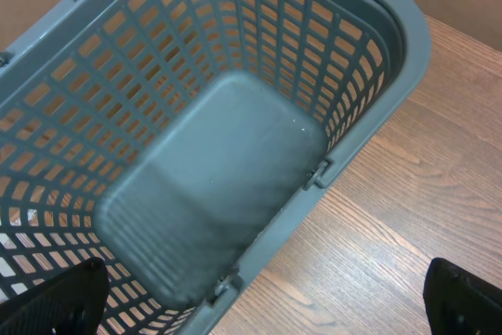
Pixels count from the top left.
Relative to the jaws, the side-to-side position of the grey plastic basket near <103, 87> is 176 mm to the left.
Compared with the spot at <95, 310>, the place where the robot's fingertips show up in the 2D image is higher.
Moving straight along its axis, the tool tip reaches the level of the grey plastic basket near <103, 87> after 271 mm.
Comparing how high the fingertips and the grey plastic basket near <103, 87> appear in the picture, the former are lower.
